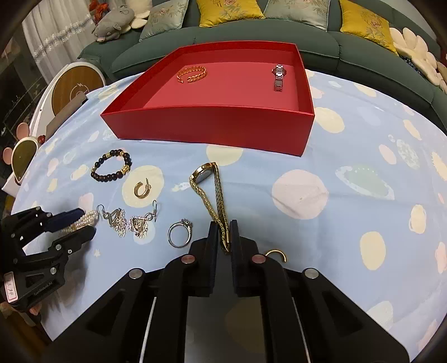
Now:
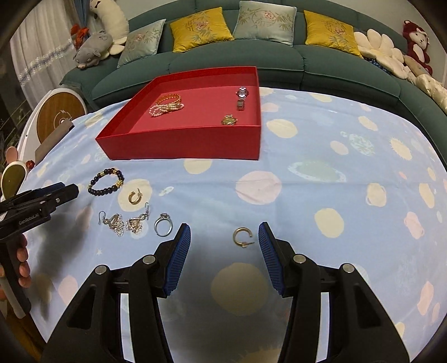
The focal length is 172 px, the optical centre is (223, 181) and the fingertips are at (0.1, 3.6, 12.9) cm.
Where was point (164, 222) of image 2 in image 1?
[181, 228]
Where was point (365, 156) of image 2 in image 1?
[410, 169]
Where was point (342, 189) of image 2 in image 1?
[388, 208]
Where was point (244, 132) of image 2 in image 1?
[286, 119]
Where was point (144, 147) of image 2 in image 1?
[160, 126]
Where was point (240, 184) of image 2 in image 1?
[277, 189]
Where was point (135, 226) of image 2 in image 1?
[139, 228]
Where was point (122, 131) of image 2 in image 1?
[134, 105]
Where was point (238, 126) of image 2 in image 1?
[278, 110]
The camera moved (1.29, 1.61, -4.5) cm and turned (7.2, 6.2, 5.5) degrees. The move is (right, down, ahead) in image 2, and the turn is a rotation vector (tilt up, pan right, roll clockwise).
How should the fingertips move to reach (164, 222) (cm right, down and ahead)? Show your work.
Match in image 1: (181, 228)
Lens distortion: small
Without the rotation = (181, 228) rotated by (-7.2, -6.2, -5.5) degrees = (164, 259)
Disparity in y = 259 - 222 = 37 px
Pixels from centre = 259 - 181 = 78 px
Depth = (focal length × move down - pixels from centre × move ahead) / disparity = (172 × 1.61 - 78 × (-4.5)) / 37 = (276.92 - (-351)) / 37 = 627.92 / 37 = 17.0 cm
Right of the camera ≈ -6.2 cm
Down from the camera ≈ 4.3 cm
Offset = (right, down, depth) - fingertips = (-6.2, 4.3, 17.0) - (0.1, 3.6, 12.9) = (-6.3, 0.7, 4.1) cm
Would the fingertips close on that exact spot? no
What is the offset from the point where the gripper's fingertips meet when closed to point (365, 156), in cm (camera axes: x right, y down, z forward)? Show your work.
Match in image 1: (410, 169)
Lens distortion: too large to triangulate
Estimated depth ≈ 18.6 cm
Right of the camera ≈ 20.6 cm
Down from the camera ≈ -3.6 cm
Offset = (right, down, depth) - fingertips = (20.6, -3.6, 18.6) - (0.1, 3.6, 12.9) = (20.5, -7.2, 5.7) cm
Would the fingertips close on that exact spot? no
